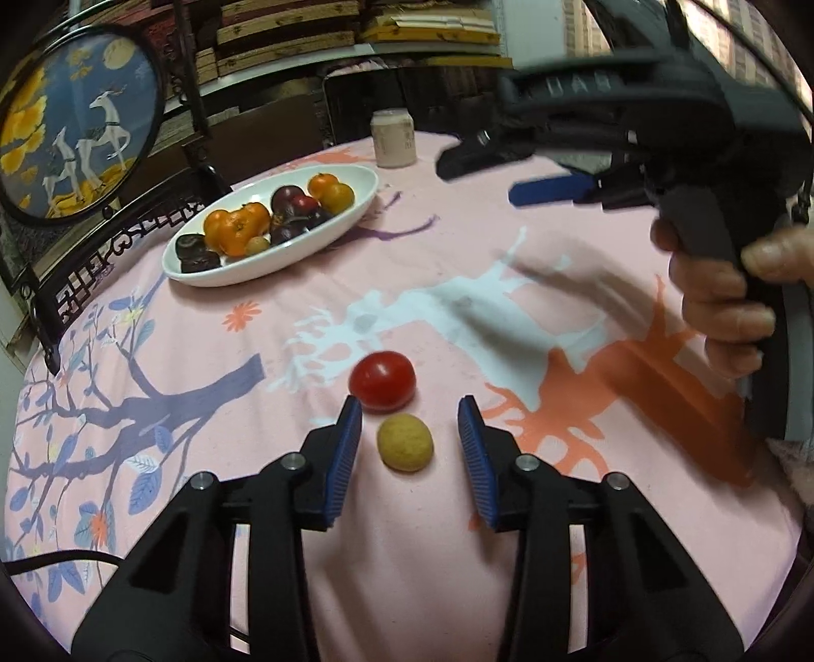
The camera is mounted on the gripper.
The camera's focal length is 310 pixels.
I want the one farther from the camera, the yellow fruit at (402,437) or the white plate. -> white plate
How wide is the yellow fruit at (402,437) where the fingers would close on it? Use centimetres. -> 2.3
Distance between the yellow fruit at (402,437) and the white plate at (360,177) please
Use centimetres. -> 31.7
